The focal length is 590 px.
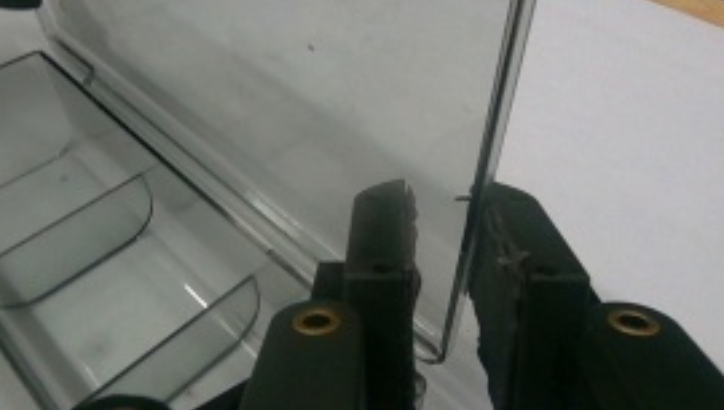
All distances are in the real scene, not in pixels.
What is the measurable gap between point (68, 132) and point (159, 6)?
11.0cm

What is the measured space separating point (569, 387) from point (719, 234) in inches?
6.66

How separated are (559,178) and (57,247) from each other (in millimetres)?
180

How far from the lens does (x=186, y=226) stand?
20.3cm

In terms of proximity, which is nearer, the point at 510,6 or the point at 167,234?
the point at 510,6

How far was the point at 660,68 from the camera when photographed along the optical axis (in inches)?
10.92

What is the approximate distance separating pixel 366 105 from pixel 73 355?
0.134 metres

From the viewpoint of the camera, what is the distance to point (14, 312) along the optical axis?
0.615ft

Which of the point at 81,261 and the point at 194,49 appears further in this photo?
the point at 81,261

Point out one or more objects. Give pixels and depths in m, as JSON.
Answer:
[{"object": "empty tray", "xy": [17, 258], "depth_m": 0.178}]

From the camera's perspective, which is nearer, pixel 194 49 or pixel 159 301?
pixel 194 49

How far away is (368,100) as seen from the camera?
3.79 inches

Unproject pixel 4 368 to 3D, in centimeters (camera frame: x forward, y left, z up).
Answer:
(17.4, 10.5, -4.8)

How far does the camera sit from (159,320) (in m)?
0.186

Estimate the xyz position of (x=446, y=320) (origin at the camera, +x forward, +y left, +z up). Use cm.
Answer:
(11.1, -1.6, -2.2)

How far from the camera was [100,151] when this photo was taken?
23.8 cm

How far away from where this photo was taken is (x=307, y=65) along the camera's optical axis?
0.345ft

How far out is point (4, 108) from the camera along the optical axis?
211mm
